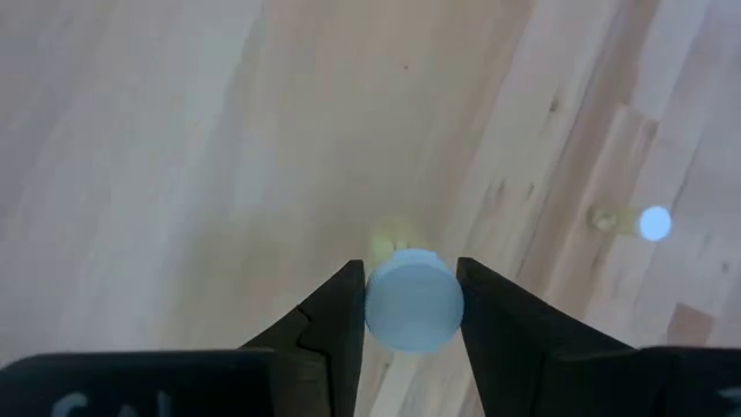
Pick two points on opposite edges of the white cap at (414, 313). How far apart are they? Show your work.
Actual span ~ 2.6 cm
Endpoints: (414, 249), (414, 351)
Span in the image = 351 - 249 = 102 px
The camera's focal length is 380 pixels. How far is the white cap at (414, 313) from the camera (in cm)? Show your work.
Depth = focal length * actual span / span in the image = 380 * 2.6 / 102 = 9.7 cm
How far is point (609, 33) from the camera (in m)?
0.33
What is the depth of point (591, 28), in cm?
32.7
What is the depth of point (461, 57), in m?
0.16
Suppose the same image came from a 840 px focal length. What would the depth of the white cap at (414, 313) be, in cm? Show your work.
Depth = focal length * actual span / span in the image = 840 * 2.6 / 102 = 21.4 cm
